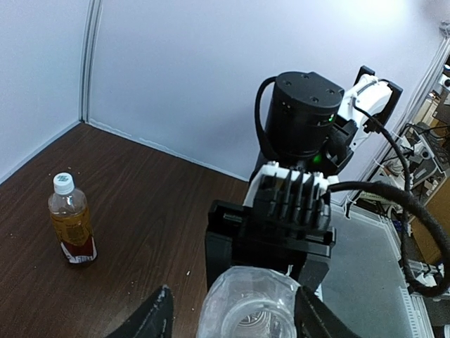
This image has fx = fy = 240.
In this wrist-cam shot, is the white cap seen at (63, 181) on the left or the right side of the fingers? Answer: From what I can see, left.
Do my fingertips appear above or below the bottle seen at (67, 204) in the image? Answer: In the image, the fingertips are below the bottle seen at (67, 204).
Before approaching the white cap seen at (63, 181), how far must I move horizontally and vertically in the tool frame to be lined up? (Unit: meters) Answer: Shift 0.239m to the left and 0.034m down.
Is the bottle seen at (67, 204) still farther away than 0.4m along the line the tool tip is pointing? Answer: no
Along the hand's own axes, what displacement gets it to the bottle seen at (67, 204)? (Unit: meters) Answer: Move 0.242m to the left, 0.070m down and 0.181m forward.
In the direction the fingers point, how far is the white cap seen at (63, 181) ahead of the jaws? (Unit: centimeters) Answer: About 18.4cm along the axis.
